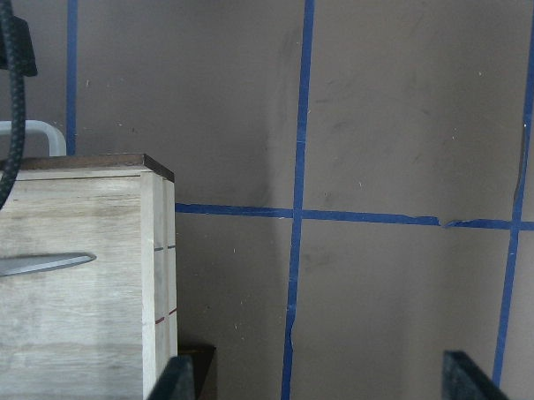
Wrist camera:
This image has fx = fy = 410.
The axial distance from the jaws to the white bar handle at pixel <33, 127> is 0.156 m.
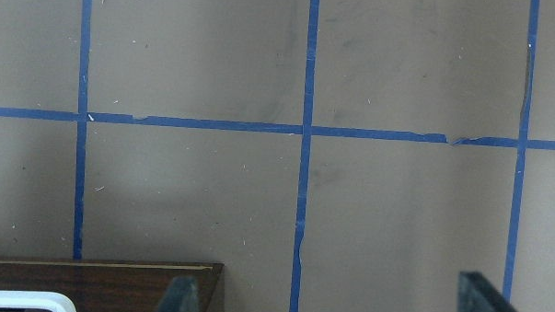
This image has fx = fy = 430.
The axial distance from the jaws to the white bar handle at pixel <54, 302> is 0.137 m.
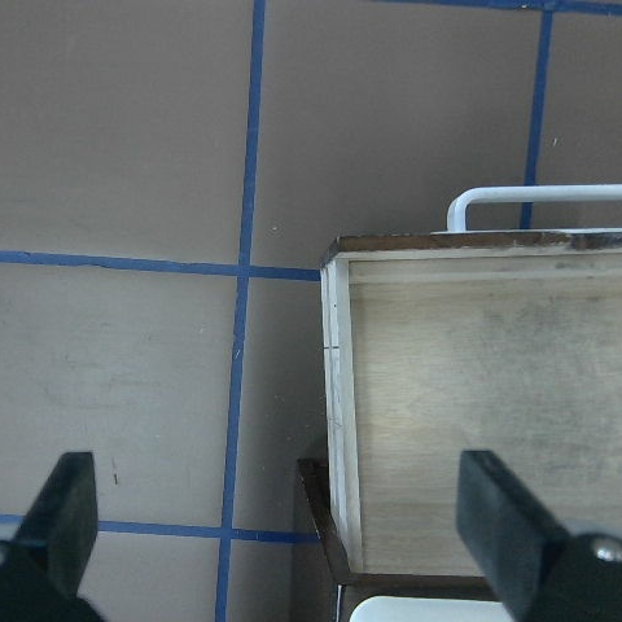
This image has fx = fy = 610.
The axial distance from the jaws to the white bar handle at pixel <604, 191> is 0.257 m.
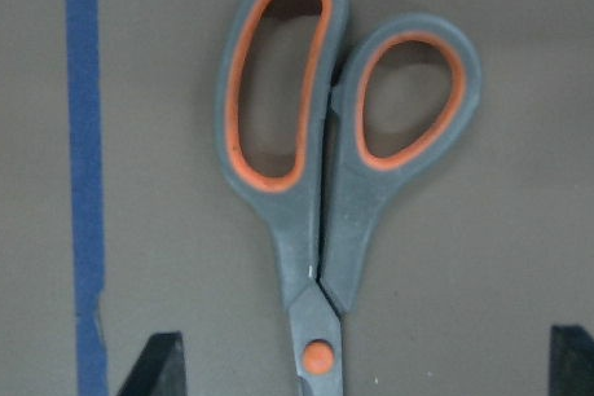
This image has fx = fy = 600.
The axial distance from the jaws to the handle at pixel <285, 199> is 0.023 m.
